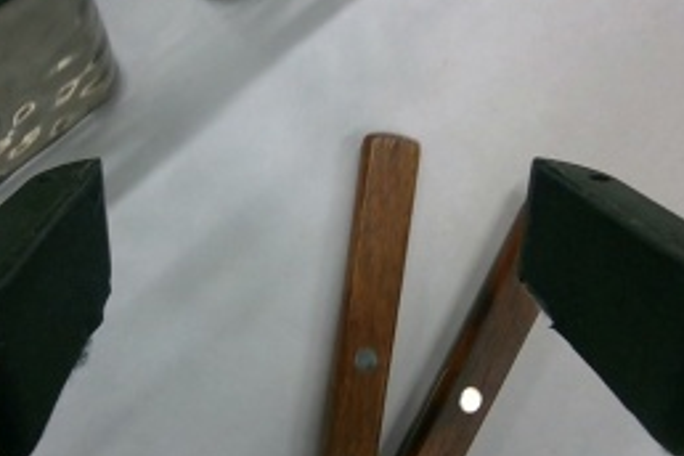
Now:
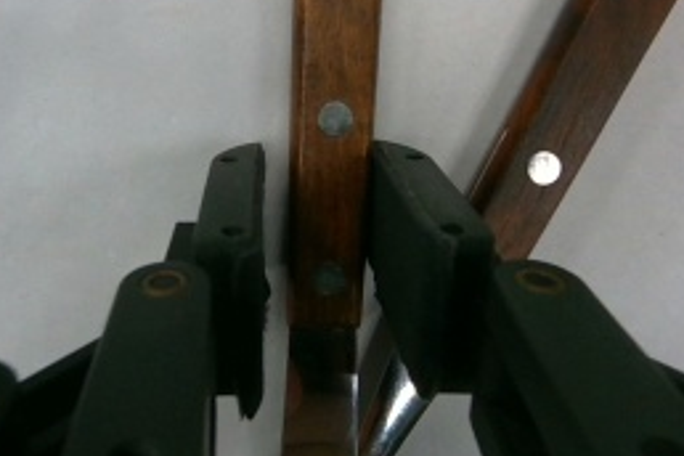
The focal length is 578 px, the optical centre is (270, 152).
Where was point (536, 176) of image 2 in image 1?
[465, 405]
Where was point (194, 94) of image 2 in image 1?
[239, 327]
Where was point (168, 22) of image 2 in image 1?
[226, 276]
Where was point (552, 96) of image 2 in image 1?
[475, 351]
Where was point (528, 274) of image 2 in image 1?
on the gripper
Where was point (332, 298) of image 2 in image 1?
out of view
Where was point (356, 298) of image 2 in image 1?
out of view
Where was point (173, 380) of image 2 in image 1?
on the gripper
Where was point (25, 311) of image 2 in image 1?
out of view
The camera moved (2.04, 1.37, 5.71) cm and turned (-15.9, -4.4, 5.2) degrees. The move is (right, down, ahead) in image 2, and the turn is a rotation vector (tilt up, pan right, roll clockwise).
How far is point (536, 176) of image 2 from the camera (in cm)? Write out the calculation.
Same point in image 1: (465, 405)
Lens distortion: small
With the camera's turn undone = (465, 405) rotated by (15.9, 4.4, -5.2) degrees = (514, 216)
Parallax in y = 216 - 176 = 40 px
Pixels from centre = 216 - 152 = 64 px
Depth = (focal length × move down - pixels from centre × move ahead) / parallax = (578 × 1.37 - 64 × 5.71) / 40 = (791.86 - 365.44) / 40 = 426.42 / 40 = 10.7 cm
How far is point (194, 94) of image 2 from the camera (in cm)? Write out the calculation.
Same point in image 1: (239, 327)
Lens distortion: small
With the camera's turn undone = (239, 327) rotated by (15.9, 4.4, -5.2) degrees = (292, 162)
Parallax in x = 292 - 194 = 98 px
Pixels from centre = 292 - 270 = 22 px
Depth = (focal length × move right - pixels from centre × move ahead) / parallax = (578 × 2.04 - 22 × 5.71) / 98 = (1179.12 - 125.62) / 98 = 1053.5 / 98 = 10.8 cm
